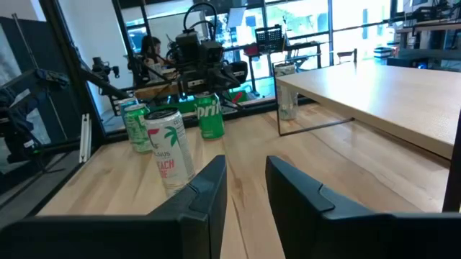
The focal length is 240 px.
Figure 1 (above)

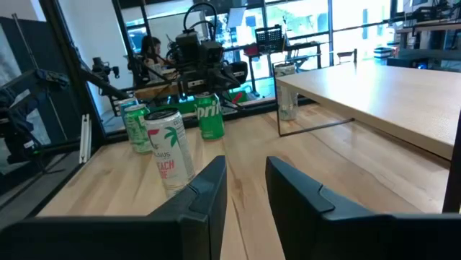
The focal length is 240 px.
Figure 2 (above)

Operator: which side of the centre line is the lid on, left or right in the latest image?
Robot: left
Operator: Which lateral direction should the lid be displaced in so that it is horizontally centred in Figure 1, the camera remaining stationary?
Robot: right
